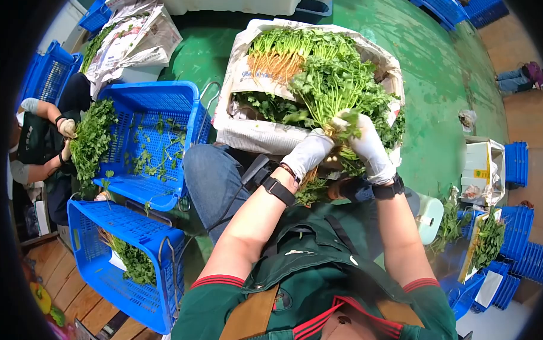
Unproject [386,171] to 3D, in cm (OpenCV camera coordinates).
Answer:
(19.4, 0.2, 26.6)

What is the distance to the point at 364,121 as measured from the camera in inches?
10.74

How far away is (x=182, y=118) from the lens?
2.620 feet

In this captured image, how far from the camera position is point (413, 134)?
809 mm

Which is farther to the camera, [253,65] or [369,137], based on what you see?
[253,65]

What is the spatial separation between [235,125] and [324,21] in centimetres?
92.6

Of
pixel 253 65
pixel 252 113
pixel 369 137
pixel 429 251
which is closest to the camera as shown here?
pixel 369 137

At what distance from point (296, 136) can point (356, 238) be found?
12.49 inches

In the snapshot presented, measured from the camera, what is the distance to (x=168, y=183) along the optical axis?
2.581 feet

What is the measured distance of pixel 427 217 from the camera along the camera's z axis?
2.079 ft

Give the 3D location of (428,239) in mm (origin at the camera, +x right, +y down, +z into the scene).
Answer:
(813, 364, 642)

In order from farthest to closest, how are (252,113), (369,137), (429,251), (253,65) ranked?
(429,251) → (252,113) → (253,65) → (369,137)

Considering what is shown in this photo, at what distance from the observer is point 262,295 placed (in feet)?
0.527

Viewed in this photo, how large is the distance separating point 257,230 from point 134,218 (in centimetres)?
65.7

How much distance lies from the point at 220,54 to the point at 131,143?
0.686 m

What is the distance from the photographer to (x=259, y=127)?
0.489 metres

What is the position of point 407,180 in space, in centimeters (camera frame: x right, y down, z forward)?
(73.1, 5.4, 79.6)

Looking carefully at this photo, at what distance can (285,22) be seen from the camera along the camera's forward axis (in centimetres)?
49.0

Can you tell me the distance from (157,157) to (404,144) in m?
1.315

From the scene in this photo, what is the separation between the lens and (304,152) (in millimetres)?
325

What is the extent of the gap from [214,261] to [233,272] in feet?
0.138

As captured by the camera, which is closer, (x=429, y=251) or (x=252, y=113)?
(x=252, y=113)

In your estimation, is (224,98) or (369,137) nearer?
(369,137)
